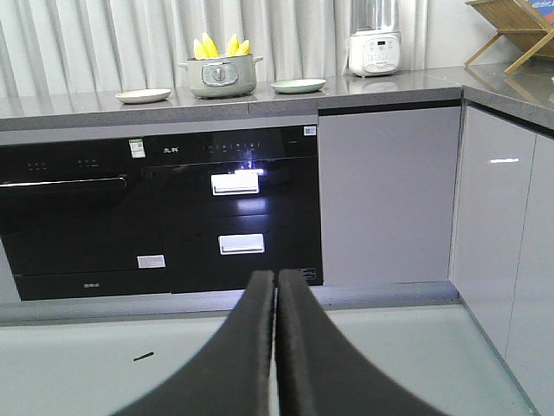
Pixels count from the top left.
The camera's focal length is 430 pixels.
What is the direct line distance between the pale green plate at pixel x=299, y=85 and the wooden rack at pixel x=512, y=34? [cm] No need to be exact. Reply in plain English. The 3D distance between the pale green plate at pixel x=299, y=85 and the wooden rack at pixel x=512, y=34 comes to 92 cm.
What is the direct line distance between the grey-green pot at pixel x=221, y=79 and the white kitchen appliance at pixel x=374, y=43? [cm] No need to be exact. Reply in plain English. The 3D distance between the grey-green pot at pixel x=221, y=79 and the white kitchen appliance at pixel x=374, y=43 comes to 63 cm.
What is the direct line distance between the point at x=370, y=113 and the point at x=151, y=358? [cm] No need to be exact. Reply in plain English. The 3D distance between the point at x=370, y=113 and the point at x=151, y=358 comes to 114 cm.
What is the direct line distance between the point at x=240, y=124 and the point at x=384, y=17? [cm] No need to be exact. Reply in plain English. The 3D distance between the point at x=240, y=124 and the point at x=384, y=17 comes to 80 cm.
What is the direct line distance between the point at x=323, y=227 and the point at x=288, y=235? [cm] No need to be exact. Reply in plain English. The 3D distance between the point at x=323, y=227 and the point at x=288, y=235 comes to 13 cm.
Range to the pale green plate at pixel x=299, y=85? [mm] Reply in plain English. From the viewpoint of this photo, the pale green plate at pixel x=299, y=85 is 1538 mm away.
